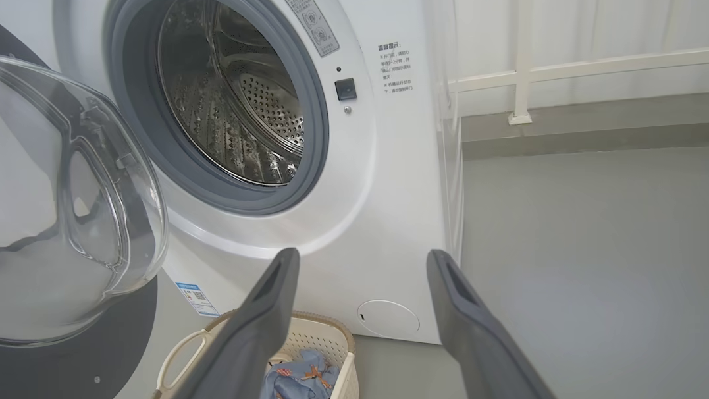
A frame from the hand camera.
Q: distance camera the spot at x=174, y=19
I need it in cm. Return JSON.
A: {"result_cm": 47.3}
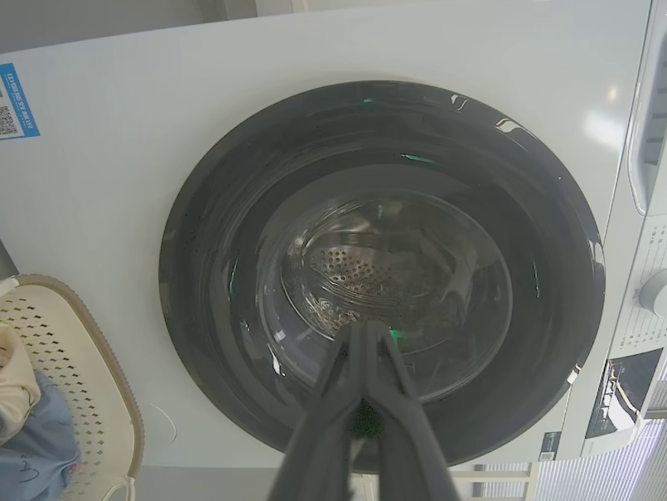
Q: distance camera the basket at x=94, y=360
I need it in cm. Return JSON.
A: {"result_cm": 48.6}
